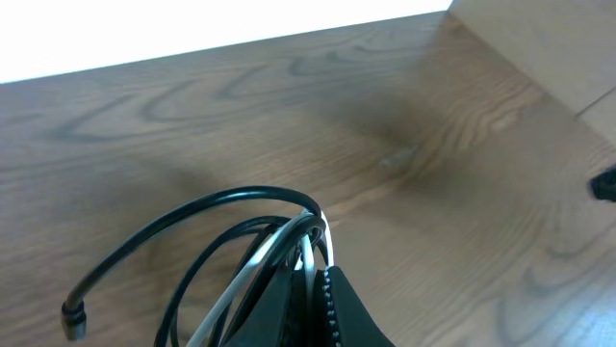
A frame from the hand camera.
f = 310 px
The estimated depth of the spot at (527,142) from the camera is 58.2 cm.
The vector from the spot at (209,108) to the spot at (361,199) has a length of 24.2 cm.
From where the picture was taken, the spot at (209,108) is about 43.2 cm away.
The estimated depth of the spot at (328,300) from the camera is 7.5 cm.
